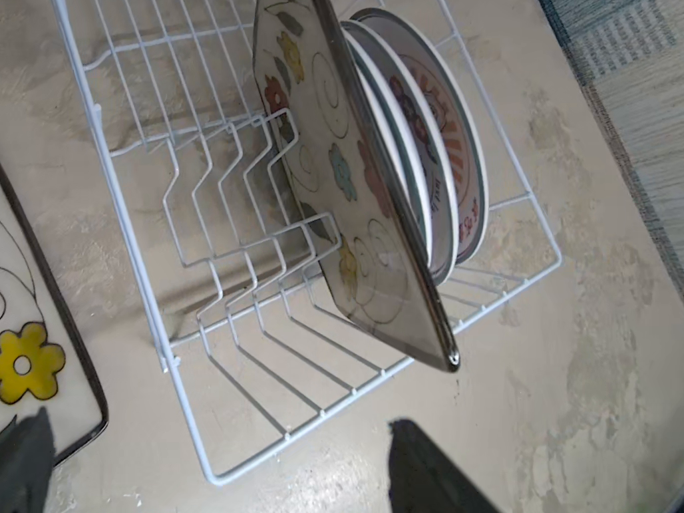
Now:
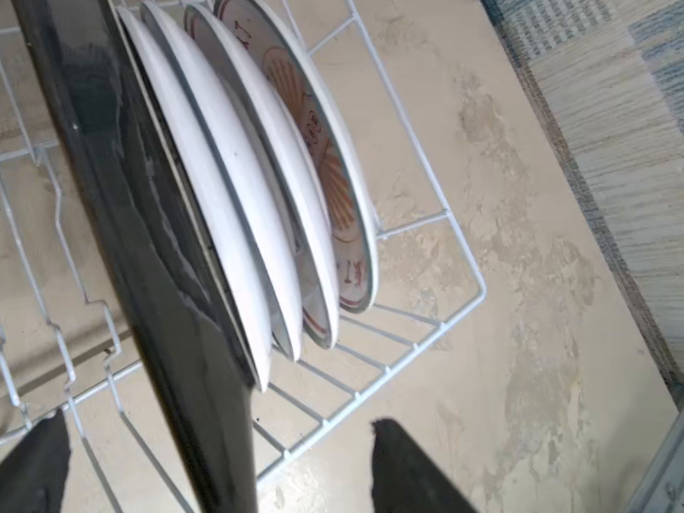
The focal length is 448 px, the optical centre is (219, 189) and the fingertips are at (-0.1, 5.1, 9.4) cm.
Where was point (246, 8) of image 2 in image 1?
[385, 25]
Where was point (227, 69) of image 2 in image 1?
[387, 68]
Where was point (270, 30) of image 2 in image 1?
[412, 41]
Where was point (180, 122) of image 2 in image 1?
[376, 98]
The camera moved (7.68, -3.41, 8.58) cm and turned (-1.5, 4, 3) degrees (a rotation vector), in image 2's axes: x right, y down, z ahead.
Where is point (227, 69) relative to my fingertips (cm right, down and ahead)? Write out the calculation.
Match in image 1: (387, 68)
Lens distortion: small
Corrected for the turn = (387, 68) rotated by (1.5, -4, -3) degrees = (347, 51)
Parallax in x = 347 - 227 = 120 px
Pixels from centre = 347 - 219 = 128 px
Depth = (focal length × move right - pixels from centre × move ahead) / parallax = (448 × 7.68 - 128 × 8.58) / 120 = (3440.64 - 1098.24) / 120 = 2342.4 / 120 = 19.5 cm
Right of the camera ≈ 0.4 cm
Down from the camera ≈ -4.9 cm
Offset = (right, down, depth) - fingertips = (0.4, -4.9, 19.5) - (-0.1, 5.1, 9.4) = (0.5, -10.0, 10.1) cm
Would closing now pinch that exact spot? no
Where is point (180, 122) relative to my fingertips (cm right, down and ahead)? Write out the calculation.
Match in image 1: (376, 98)
Lens distortion: small
Corrected for the turn = (376, 98) rotated by (1.5, -4, -3) degrees = (337, 81)
Parallax in x = 337 - 180 = 157 px
Pixels from centre = 337 - 219 = 118 px
Depth = (focal length × move right - pixels from centre × move ahead) / parallax = (448 × 7.68 - 118 × 8.58) / 157 = (3440.64 - 1012.44) / 157 = 2428.2 / 157 = 15.5 cm
Right of the camera = (x - centre x) × depth / focal length = (180 - 219) × 15.5 / 448 = -1.3 cm
Down from the camera = (y - centre y) × depth / focal length = (122 - 189) × 15.5 / 448 = -2.3 cm
Offset = (right, down, depth) - fingertips = (-1.3, -2.3, 15.5) - (-0.1, 5.1, 9.4) = (-1.2, -7.4, 6.1) cm
Would closing now pinch that exact spot? no
